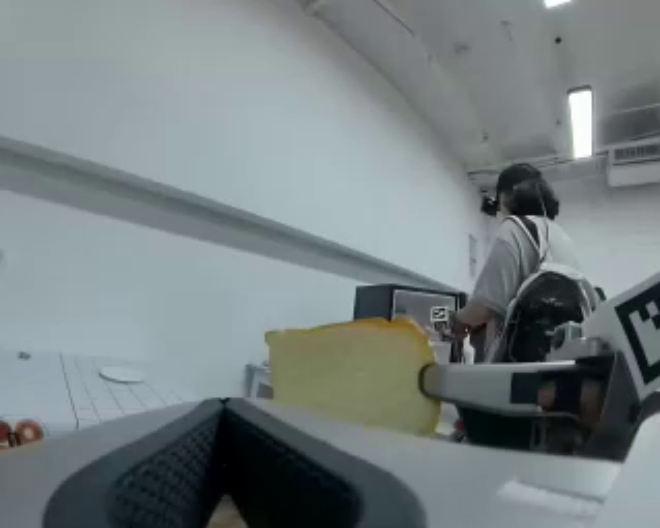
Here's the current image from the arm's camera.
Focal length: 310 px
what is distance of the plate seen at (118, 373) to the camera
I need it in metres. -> 0.816
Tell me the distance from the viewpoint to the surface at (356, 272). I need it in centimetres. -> 226.6
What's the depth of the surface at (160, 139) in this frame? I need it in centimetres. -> 102.6
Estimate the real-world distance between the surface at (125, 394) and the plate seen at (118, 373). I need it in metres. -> 0.166
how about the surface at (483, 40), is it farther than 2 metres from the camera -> yes
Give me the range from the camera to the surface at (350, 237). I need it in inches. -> 78.8
